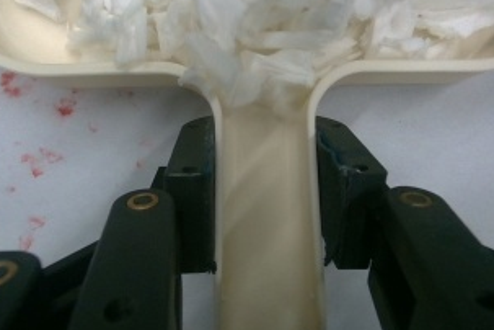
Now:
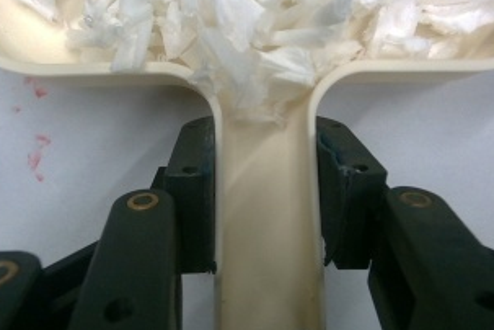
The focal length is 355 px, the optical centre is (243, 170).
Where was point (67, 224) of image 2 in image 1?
hidden
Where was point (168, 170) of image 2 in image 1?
on the gripper
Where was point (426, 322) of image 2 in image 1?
on the gripper
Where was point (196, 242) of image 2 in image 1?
on the gripper
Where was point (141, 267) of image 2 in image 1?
on the gripper
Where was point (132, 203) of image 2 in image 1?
on the gripper
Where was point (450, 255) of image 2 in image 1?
on the gripper
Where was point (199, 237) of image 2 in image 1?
on the gripper
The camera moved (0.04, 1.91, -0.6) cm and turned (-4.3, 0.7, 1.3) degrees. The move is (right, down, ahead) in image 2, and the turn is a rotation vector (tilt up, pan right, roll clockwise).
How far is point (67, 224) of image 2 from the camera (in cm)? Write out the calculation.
Match in image 1: hidden, so can't triangulate
Depth ≈ 11.6 cm
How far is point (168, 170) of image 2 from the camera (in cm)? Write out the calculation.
Match in image 1: it moves with the camera, so can't triangulate
Depth ≈ 7.0 cm
